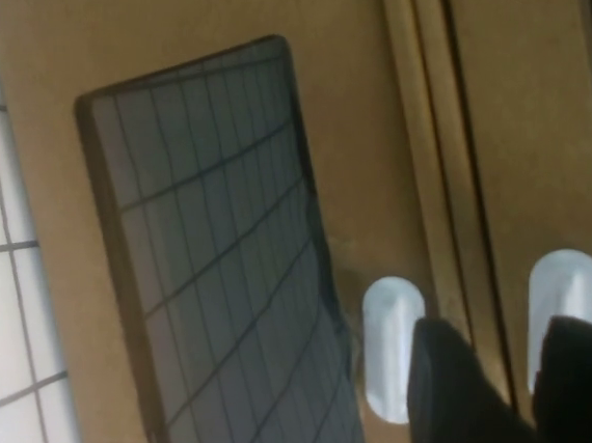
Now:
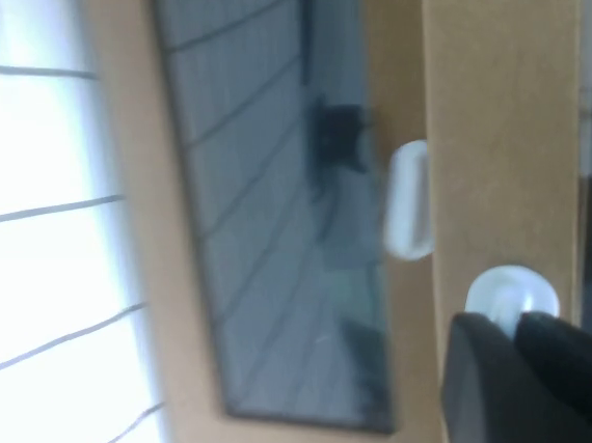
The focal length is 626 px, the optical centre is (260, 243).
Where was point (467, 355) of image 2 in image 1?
on the gripper
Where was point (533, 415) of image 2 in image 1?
on the gripper
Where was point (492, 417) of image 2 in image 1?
on the gripper
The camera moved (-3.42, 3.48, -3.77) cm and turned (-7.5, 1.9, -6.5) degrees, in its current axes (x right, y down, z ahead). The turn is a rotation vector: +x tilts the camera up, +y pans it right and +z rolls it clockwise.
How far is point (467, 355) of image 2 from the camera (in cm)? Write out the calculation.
Match in image 1: it moves with the camera, so can't triangulate
Estimated depth ~ 10.3 cm
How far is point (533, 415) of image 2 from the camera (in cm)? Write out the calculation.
Match in image 1: it moves with the camera, so can't triangulate
Estimated depth ~ 7.2 cm
